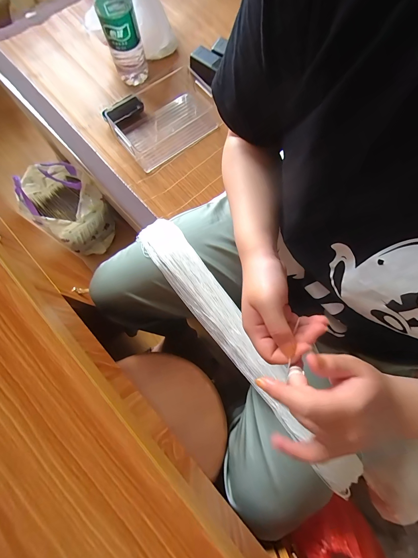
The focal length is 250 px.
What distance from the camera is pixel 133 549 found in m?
0.169

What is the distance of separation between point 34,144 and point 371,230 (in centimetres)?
149.8

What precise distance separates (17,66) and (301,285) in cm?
97.6

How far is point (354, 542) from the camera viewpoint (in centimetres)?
37.0

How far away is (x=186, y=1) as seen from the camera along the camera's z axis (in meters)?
0.799

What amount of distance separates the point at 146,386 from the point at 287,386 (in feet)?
1.078

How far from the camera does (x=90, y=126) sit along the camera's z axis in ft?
2.150

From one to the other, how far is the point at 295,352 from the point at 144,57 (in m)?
0.858

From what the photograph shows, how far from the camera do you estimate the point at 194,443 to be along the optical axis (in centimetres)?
42.4

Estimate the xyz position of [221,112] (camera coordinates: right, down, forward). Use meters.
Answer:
(0.017, -0.228, 0.340)

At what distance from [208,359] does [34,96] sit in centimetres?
96.4

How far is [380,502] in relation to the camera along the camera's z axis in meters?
0.443

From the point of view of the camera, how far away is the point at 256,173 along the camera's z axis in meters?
0.323

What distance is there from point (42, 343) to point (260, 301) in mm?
198

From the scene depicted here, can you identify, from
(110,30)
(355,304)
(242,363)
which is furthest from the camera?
(110,30)

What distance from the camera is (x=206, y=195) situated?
2.125ft

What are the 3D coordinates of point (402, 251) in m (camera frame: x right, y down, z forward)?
(0.170, -0.024, 0.218)

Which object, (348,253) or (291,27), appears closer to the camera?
(291,27)

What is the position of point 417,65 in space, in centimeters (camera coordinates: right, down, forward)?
(12.4, -12.6, 14.7)

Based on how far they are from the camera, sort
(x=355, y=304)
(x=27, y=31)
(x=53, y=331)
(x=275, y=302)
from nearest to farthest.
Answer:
1. (x=53, y=331)
2. (x=275, y=302)
3. (x=355, y=304)
4. (x=27, y=31)

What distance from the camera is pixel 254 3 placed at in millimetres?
211

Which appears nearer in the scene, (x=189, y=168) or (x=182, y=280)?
(x=182, y=280)

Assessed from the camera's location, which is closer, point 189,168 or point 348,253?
point 348,253
